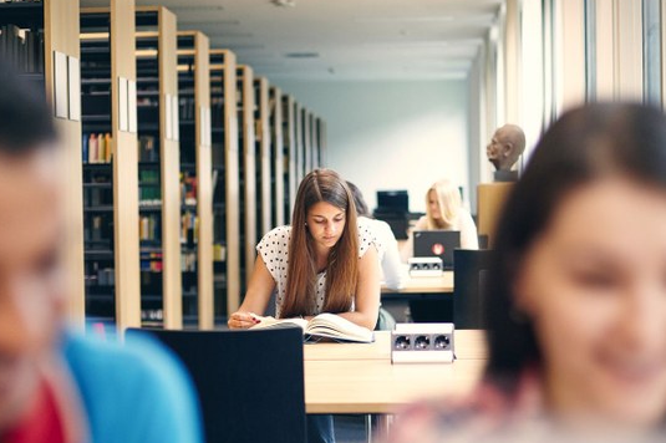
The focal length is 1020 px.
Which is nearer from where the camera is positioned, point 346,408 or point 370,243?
point 346,408

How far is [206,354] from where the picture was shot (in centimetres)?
223

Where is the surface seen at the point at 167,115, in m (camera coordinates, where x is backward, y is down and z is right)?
(-7.25, -0.75, -1.17)

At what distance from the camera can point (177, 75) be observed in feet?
26.4

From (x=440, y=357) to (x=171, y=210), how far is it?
4.84 meters

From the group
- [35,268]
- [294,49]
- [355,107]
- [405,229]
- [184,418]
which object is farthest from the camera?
[355,107]

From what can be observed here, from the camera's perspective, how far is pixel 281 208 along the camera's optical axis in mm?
13251

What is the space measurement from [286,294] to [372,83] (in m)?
16.3

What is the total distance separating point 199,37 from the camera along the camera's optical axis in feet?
27.4

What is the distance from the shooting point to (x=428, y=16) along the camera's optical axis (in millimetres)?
12279

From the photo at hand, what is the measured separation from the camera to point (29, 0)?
17.1 feet

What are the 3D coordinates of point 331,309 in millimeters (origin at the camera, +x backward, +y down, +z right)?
(-3560, 306, -4)

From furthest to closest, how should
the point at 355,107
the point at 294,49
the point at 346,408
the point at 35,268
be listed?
the point at 355,107, the point at 294,49, the point at 346,408, the point at 35,268

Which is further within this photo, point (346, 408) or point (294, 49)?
point (294, 49)

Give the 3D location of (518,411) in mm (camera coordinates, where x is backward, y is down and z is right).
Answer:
(-756, 141, 138)

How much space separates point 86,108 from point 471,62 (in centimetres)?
1108

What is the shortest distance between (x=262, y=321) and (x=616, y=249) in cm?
267

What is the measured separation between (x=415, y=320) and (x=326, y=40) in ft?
30.0

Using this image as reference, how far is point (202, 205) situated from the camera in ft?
28.0

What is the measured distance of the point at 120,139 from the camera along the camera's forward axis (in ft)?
20.1

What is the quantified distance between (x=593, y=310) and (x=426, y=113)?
19.1m

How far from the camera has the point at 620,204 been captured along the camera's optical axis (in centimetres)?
69
